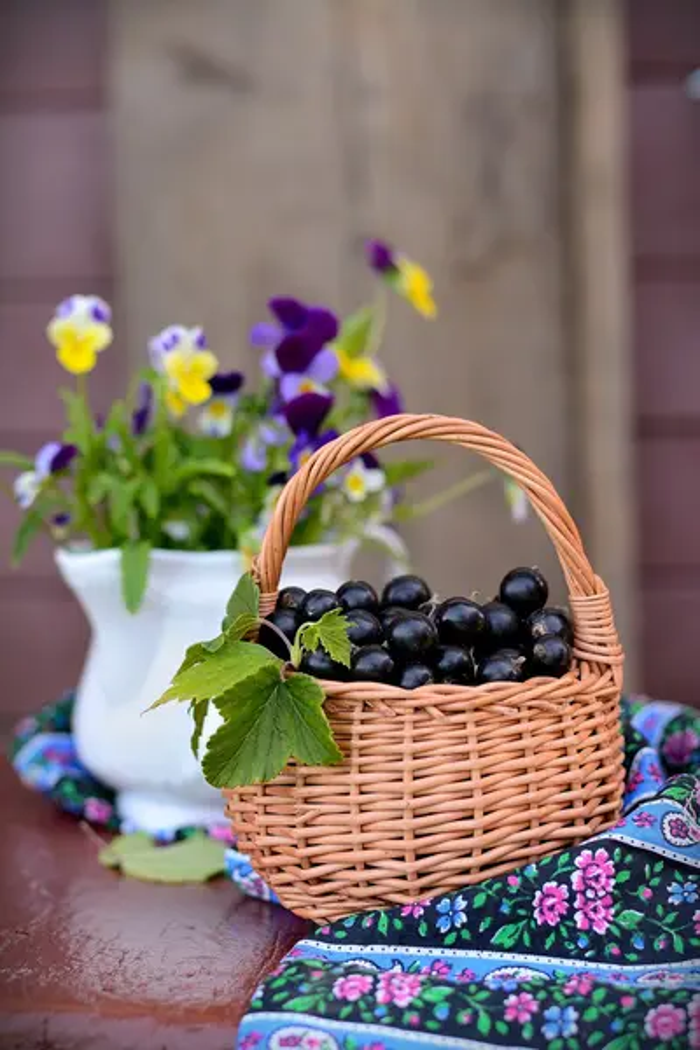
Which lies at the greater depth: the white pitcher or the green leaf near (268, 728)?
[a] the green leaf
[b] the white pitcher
b
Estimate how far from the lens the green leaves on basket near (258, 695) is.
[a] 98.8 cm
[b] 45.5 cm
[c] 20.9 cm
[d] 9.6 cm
b
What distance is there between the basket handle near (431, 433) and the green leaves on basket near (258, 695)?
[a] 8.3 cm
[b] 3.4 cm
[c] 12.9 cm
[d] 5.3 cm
a
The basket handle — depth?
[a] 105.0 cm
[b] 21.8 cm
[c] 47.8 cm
c
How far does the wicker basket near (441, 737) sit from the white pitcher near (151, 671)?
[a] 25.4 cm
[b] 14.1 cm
b
